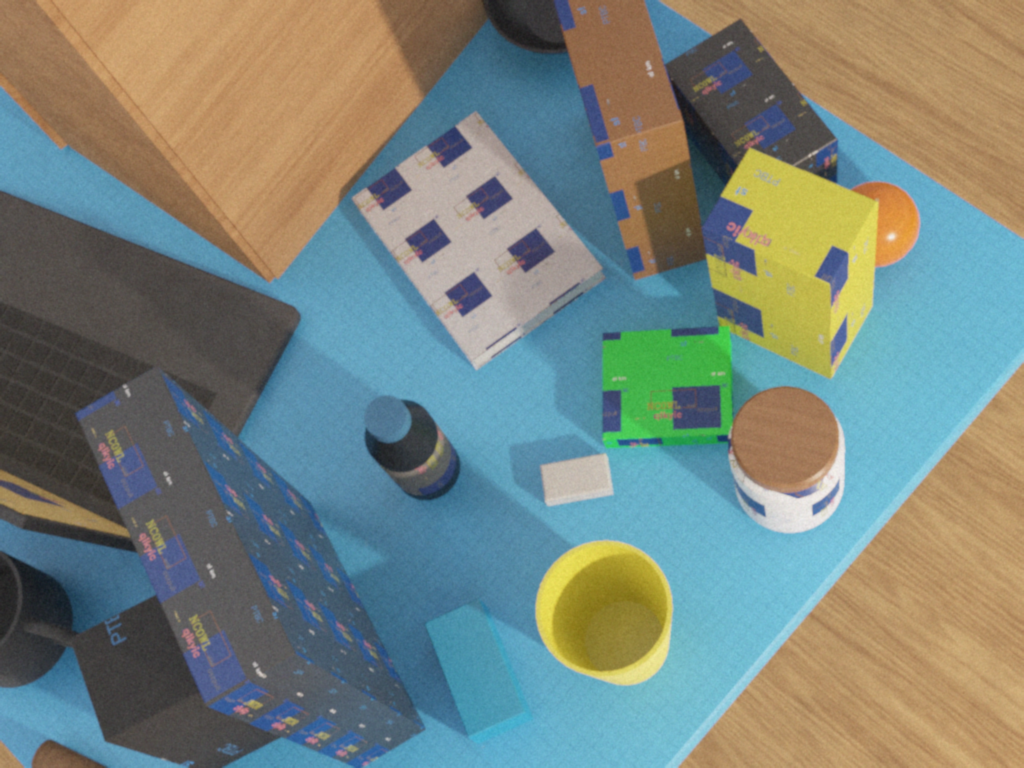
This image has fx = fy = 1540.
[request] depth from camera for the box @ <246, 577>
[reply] Depth: 84.0 centimeters.
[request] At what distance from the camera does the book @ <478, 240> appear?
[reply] About 119.2 centimeters from the camera.
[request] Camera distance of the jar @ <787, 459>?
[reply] It's 99.2 centimeters away.
